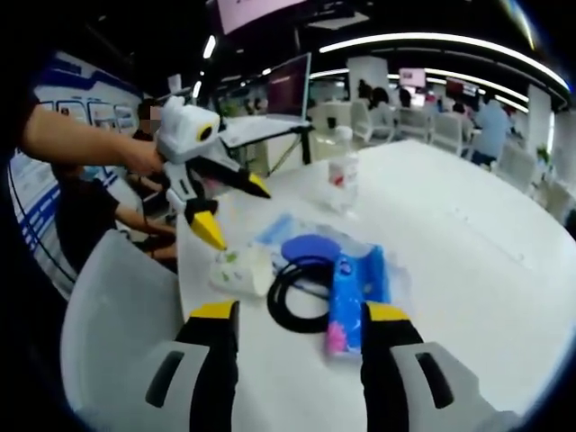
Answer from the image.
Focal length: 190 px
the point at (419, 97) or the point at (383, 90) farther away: point at (419, 97)
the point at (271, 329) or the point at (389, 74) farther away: point at (389, 74)
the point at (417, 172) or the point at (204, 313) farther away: point at (417, 172)
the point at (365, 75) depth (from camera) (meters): 3.59
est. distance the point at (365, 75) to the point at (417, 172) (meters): 4.85
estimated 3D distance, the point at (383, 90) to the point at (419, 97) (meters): 1.07
